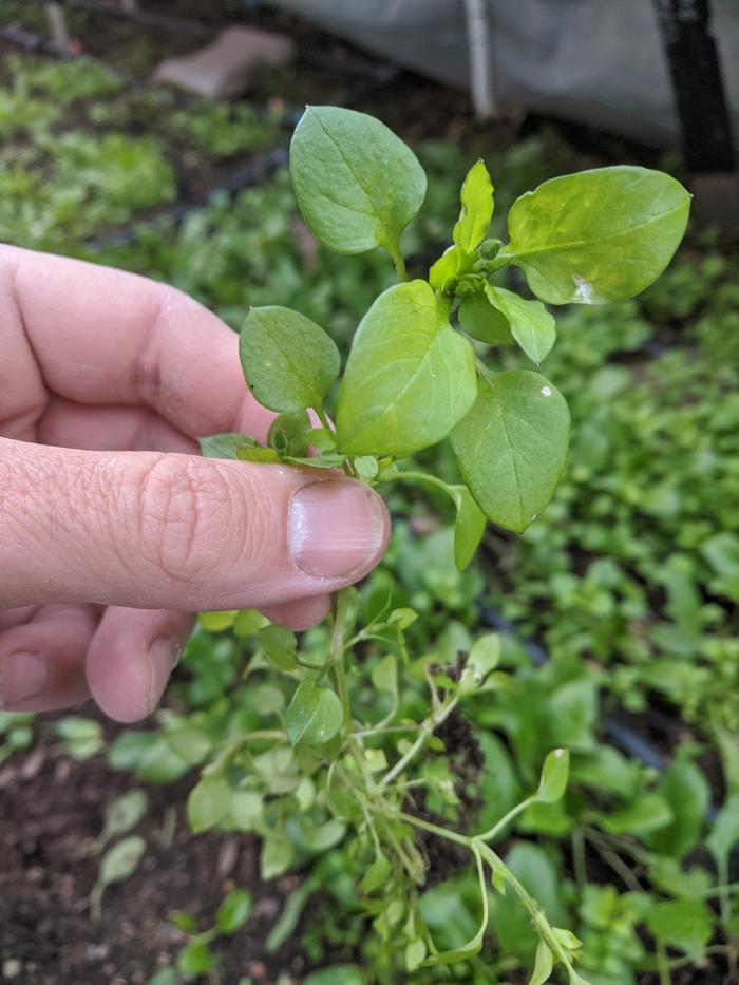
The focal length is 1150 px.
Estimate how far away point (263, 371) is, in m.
0.189
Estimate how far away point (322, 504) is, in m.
0.214
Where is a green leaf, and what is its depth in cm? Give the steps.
Location: (598, 233)
Edge pixels: (513, 259), (688, 206)
Apparent size = √((688 − 513)² + (259 − 206)²) = 183 px
Actual size ≈ 2.8 cm
Depth = focal length × actual size / apparent size = 1150 × 2.8 / 183 = 17.6 cm
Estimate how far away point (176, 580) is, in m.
0.213
